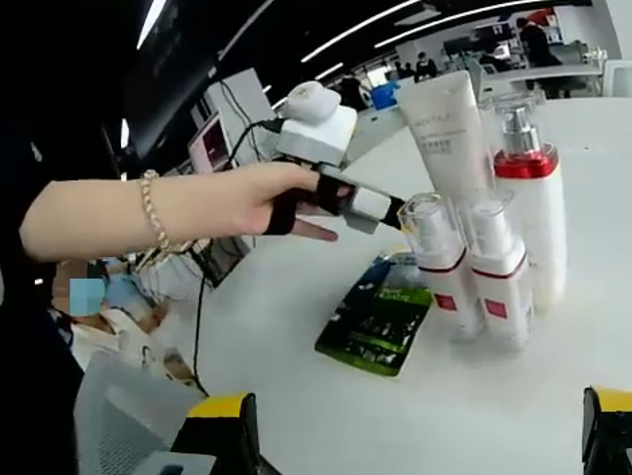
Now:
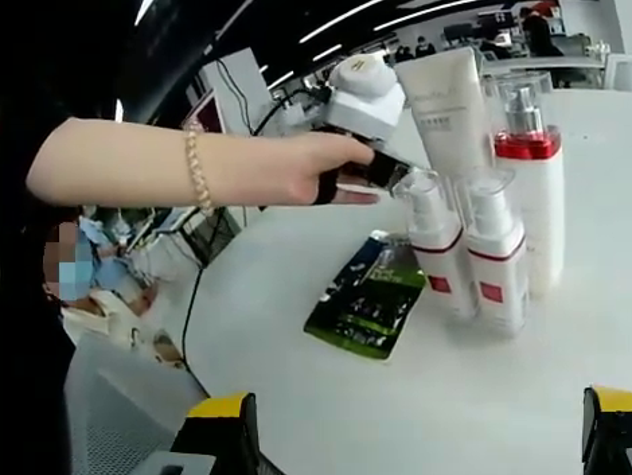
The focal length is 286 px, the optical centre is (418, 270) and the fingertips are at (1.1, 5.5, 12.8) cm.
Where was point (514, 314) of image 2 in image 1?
[519, 329]
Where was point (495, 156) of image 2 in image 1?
[495, 177]
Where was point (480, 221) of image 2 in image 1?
[482, 241]
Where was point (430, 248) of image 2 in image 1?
[436, 268]
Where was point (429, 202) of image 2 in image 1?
[433, 224]
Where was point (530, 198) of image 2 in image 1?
[531, 215]
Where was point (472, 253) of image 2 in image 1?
[476, 272]
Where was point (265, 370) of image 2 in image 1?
[276, 386]
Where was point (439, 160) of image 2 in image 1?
[441, 183]
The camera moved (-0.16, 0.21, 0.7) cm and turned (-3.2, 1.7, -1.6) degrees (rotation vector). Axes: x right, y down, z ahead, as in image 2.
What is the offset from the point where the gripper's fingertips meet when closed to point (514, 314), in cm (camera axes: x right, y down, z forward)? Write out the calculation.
Same point in image 1: (519, 329)
Lens distortion: small
Corrected for the turn = (519, 329) rotated by (3.2, -1.7, 1.6) degrees = (507, 315)
Disparity in x = 507 − 514 = -7 px, too small to triangulate
Depth ≈ 17.9 cm
Right of the camera ≈ 6.3 cm
Down from the camera ≈ 2.9 cm
Offset = (right, down, depth) − fingertips = (6.3, 2.9, 17.9) − (1.1, 5.5, 12.8) = (5.2, -2.6, 5.1) cm
Between the fingers? no
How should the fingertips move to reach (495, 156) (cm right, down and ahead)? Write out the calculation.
Same point in image 1: (495, 177)
Lens distortion: small
Corrected for the turn = (495, 177) rotated by (3.2, -1.7, 1.6) degrees = (490, 162)
Disparity in y = 162 − 156 = 6 px, too small to triangulate
Depth ≈ 16.2 cm
Right of the camera ≈ 4.8 cm
Down from the camera ≈ -7.0 cm
Offset = (right, down, depth) − fingertips = (4.8, -7.0, 16.2) − (1.1, 5.5, 12.8) = (3.7, -12.5, 3.4) cm
Between the fingers? no
